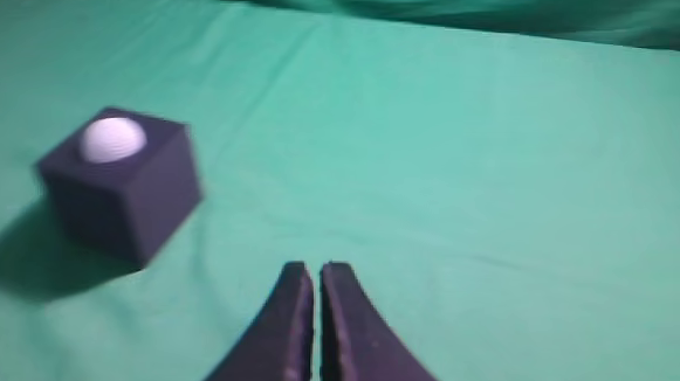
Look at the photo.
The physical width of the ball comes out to 46 mm.
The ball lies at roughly 414 mm from the camera.
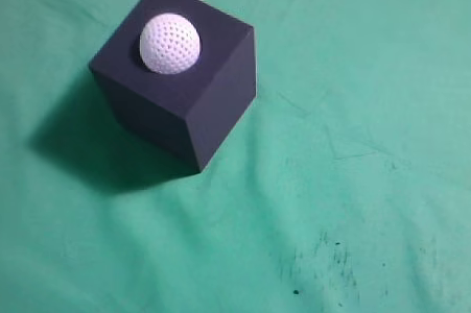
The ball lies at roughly 331 mm from the camera.
